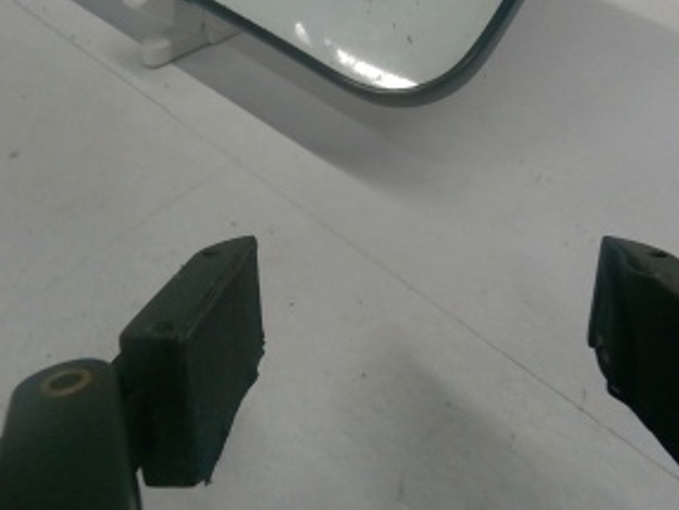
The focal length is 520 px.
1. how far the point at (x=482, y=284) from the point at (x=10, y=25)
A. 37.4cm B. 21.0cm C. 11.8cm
B. 21.0cm
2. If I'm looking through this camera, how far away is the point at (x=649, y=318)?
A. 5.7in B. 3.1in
B. 3.1in
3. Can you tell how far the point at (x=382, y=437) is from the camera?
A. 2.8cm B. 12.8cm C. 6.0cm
B. 12.8cm
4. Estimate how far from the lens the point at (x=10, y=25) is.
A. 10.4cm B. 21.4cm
B. 21.4cm
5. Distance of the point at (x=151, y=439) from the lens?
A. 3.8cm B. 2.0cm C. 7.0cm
C. 7.0cm
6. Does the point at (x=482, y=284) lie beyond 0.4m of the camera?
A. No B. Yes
A. No
